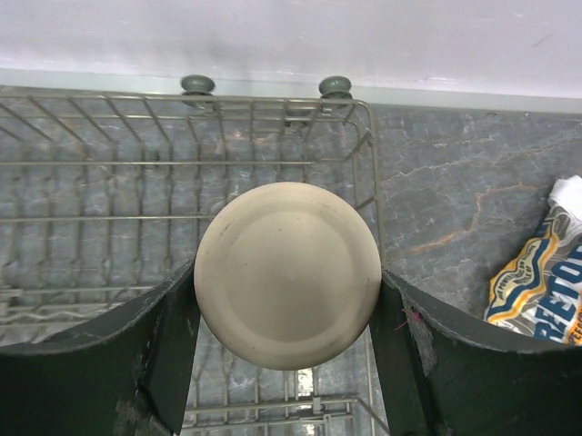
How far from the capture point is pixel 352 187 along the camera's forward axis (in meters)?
0.391

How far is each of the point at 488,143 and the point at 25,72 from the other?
1.725 feet

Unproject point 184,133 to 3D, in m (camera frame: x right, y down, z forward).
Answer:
(-0.113, -0.091, 0.381)

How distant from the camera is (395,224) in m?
0.388

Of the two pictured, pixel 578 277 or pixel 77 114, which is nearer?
pixel 578 277

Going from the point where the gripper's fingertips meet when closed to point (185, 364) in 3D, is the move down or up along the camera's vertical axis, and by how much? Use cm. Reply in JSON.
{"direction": "down", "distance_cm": 2.6}

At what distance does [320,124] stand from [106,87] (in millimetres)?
238

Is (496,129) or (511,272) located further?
(496,129)

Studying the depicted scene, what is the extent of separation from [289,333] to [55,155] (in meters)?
0.361

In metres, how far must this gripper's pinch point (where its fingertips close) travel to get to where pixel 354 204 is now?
0.251

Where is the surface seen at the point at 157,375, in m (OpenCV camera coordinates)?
(-0.034, 0.040, 0.090)

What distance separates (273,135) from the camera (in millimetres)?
391

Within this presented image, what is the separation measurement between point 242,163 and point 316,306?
11.28 inches

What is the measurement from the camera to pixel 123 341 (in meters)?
0.073

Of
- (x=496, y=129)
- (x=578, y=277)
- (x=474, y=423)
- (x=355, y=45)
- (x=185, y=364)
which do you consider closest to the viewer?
(x=474, y=423)

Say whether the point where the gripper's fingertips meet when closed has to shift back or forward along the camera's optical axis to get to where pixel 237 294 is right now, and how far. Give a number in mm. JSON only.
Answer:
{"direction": "back", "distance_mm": 36}

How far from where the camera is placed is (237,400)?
340mm

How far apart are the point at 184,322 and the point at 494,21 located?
37.9cm

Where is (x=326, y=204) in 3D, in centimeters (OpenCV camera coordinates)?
(1.2, -0.5, 11.6)

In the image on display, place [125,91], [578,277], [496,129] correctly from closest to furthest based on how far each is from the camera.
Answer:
1. [578,277]
2. [125,91]
3. [496,129]

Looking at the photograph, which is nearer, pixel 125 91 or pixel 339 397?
pixel 339 397

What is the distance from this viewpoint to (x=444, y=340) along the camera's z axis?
71 mm

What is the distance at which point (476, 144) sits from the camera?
0.417 m

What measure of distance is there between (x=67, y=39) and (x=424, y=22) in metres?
0.344

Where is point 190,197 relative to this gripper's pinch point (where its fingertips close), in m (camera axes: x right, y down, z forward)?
(-0.101, -0.043, 0.221)

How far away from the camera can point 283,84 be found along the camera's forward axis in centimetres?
42.0

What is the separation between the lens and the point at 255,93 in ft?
1.358
